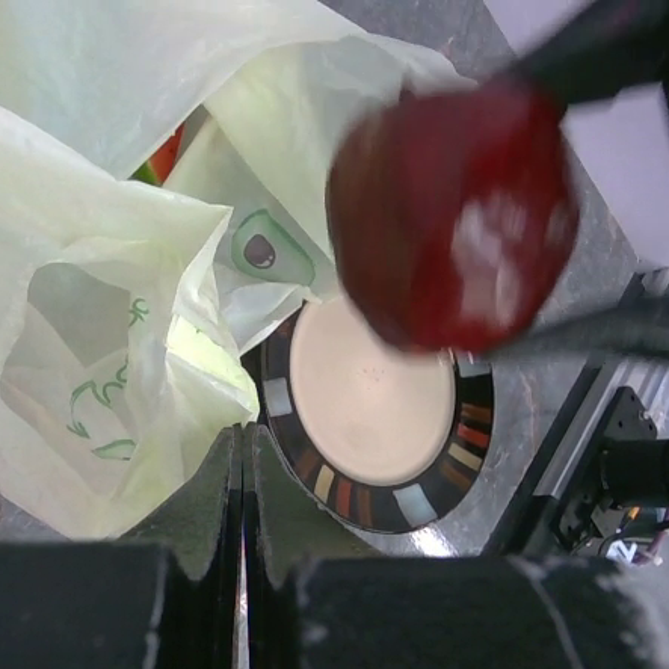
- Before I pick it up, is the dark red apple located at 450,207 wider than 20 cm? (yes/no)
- No.
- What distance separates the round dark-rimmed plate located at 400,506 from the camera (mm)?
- 416 mm.
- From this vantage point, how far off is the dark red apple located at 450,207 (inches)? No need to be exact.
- 6 in.
